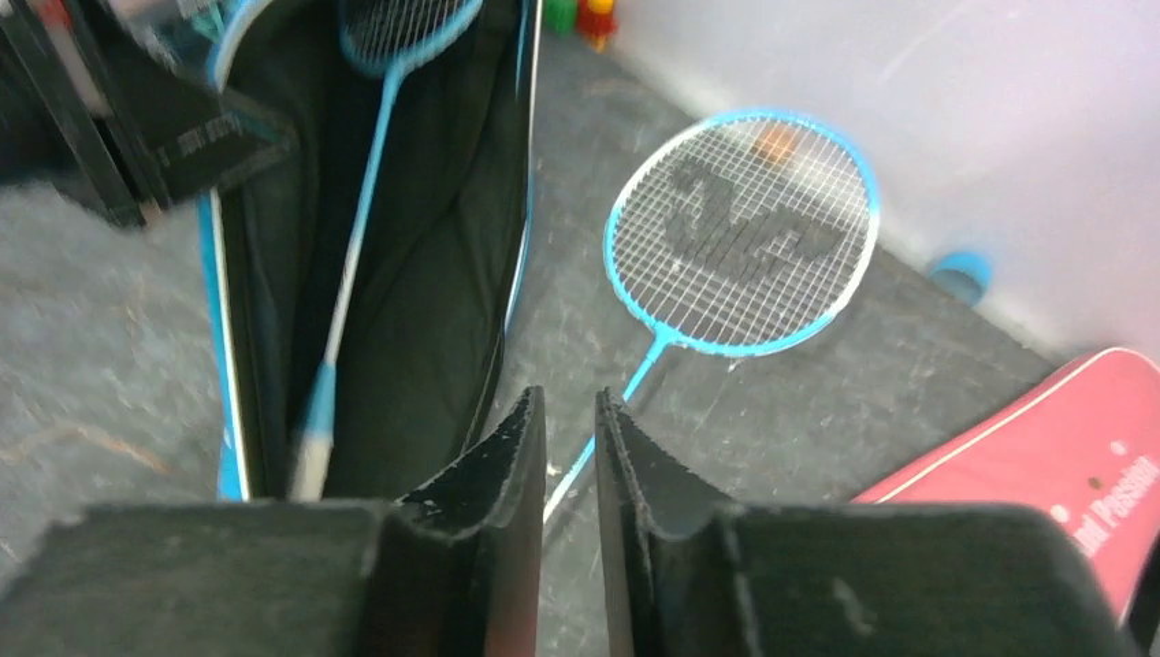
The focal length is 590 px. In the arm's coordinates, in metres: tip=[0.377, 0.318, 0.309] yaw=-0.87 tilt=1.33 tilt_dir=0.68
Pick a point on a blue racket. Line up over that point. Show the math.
Blue racket: pixel (743, 219)
Going straight down, the gripper lands at: (542, 532)
Gap right in the picture ≈ 0.174 m
Gap up in the picture ≈ 0.272 m
Picture right, in the arm's axes = (cos(yaw), sin(yaw)) = (cos(-0.87), sin(-0.87)) = (0.645, -0.764)
Picture up, in the arm's axes = (-sin(yaw), cos(yaw)) = (0.764, 0.645)
Move = gap right * picture right + gap up * picture up = 0.174 * (0.645, -0.764) + 0.272 * (0.764, 0.645) = (0.320, 0.043) m
Target = tip + move = (0.377, 0.318) + (0.320, 0.043) = (0.697, 0.361) m
Distance to move = sqrt(0.320^2 + 0.043^2) = 0.323 m
Lined up before the move (within 0.02 m)? 0.323 >= 0.02, so no
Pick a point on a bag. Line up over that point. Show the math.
Bag: pixel (437, 284)
Going straight down, the gripper lands at: (542, 532)
Gap right in the picture ≈ -0.091 m
Gap up in the picture ≈ 0.189 m
Picture right, in the arm's axes = (cos(yaw), sin(yaw)) = (cos(-0.87), sin(-0.87)) = (0.645, -0.764)
Picture up, in the arm's axes = (-sin(yaw), cos(yaw)) = (0.764, 0.645)
Move = gap right * picture right + gap up * picture up = -0.091 * (0.645, -0.764) + 0.189 * (0.764, 0.645) = (0.086, 0.191) m
Target = tip + move = (0.377, 0.318) + (0.086, 0.191) = (0.463, 0.509) m
Distance to move = sqrt(0.086^2 + 0.191^2) = 0.209 m
Lined up before the move (within 0.02 m)? 0.209 >= 0.02, so no
